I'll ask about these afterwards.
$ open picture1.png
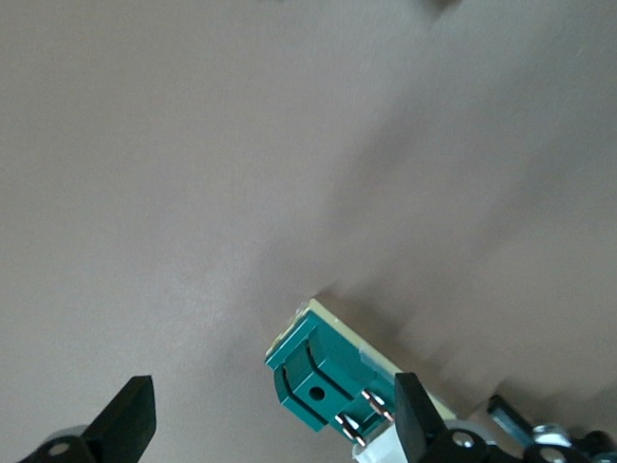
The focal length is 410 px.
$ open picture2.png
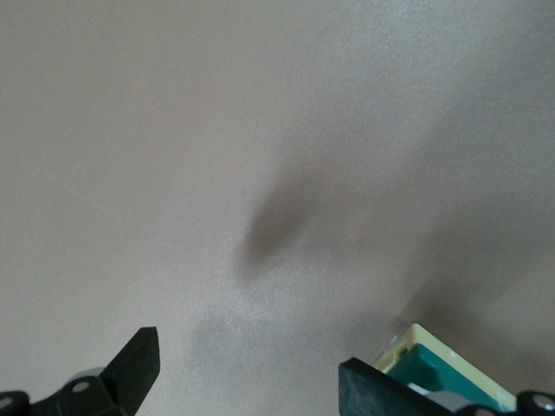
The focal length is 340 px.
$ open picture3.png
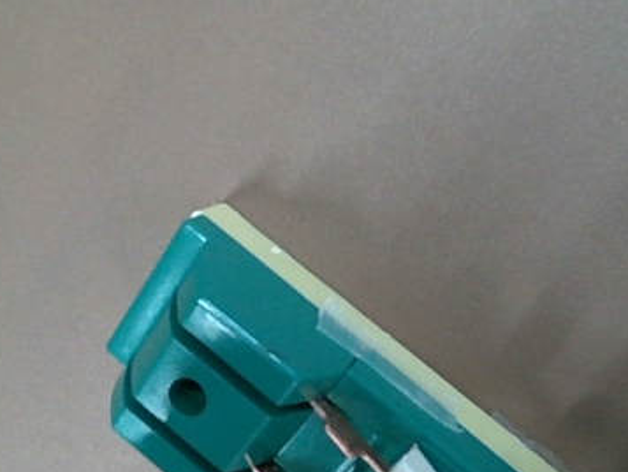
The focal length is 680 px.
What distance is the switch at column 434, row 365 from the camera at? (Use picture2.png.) 5.4 in
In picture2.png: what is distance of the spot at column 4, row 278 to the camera 9.7 in
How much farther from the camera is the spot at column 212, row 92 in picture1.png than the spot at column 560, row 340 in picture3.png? 2.9 in
